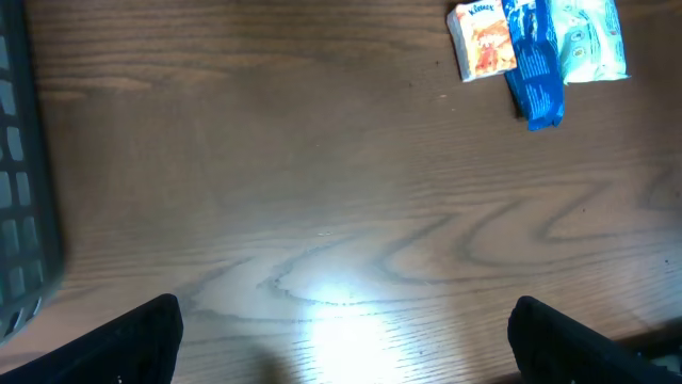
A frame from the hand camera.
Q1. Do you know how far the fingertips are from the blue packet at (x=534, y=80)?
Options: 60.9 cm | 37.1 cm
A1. 37.1 cm

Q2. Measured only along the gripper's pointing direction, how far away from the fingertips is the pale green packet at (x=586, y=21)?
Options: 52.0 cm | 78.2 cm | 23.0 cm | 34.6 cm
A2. 34.6 cm

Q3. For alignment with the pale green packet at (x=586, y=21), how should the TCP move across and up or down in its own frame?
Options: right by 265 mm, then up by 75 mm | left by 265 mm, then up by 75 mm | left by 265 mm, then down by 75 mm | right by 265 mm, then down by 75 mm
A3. right by 265 mm, then up by 75 mm

